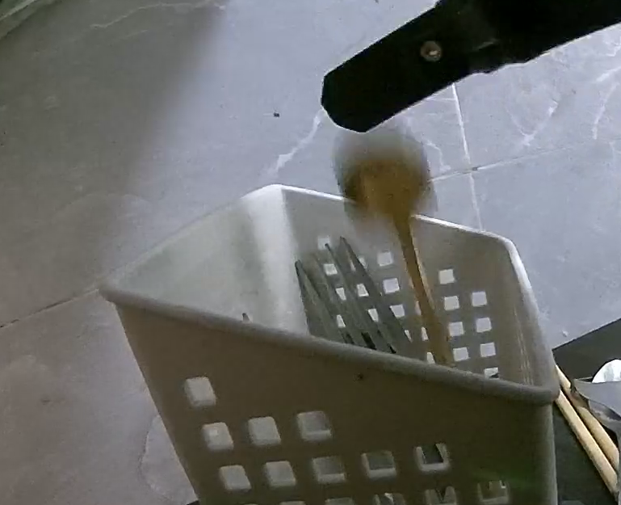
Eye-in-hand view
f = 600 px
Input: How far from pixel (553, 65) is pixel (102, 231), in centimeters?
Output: 30.8
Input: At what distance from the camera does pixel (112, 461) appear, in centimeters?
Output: 32.2
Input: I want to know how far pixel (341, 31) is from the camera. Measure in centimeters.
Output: 33.8
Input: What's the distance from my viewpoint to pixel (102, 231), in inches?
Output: 12.2
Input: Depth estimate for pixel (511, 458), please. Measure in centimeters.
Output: 8.8
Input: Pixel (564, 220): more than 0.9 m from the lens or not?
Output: no
